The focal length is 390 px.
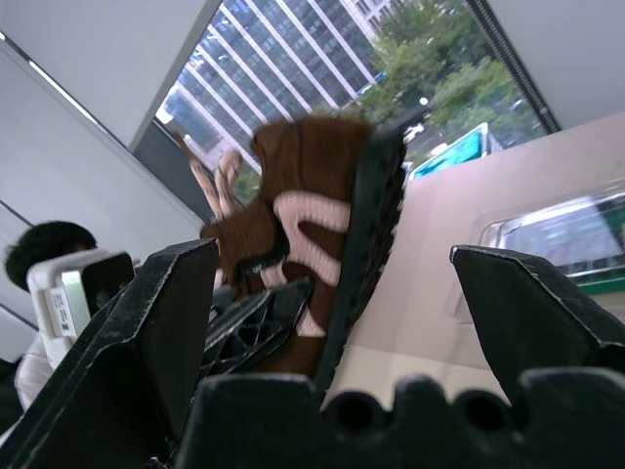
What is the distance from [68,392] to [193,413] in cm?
2.1

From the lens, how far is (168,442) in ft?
0.218

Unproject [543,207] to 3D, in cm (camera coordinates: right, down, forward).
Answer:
(26.6, -3.0, 43.1)

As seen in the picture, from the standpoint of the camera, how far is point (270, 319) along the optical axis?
15.5 cm

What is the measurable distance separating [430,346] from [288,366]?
0.317 metres

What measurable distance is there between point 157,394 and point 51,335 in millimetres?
144

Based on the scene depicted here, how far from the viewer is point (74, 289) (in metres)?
0.169

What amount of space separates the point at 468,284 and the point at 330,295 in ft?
0.208

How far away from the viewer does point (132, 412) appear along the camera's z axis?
0.063m

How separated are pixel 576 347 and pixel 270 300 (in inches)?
4.44

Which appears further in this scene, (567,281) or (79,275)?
(79,275)

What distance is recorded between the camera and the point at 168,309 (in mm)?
68

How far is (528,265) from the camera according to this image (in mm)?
75

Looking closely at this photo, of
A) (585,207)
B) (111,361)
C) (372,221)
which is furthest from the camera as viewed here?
(585,207)

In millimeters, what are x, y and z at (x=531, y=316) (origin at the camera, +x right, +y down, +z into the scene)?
(42, 15, 72)

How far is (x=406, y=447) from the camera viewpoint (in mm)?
45

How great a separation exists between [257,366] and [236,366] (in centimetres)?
1.0

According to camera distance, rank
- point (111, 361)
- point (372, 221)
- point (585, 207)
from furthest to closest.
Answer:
point (585, 207) → point (372, 221) → point (111, 361)

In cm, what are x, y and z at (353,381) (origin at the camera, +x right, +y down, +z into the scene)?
(5.6, 18.0, 47.2)

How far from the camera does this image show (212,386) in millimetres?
50

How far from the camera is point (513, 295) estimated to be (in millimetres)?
77

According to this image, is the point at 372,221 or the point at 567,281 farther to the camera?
the point at 372,221

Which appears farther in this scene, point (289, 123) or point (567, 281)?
point (289, 123)
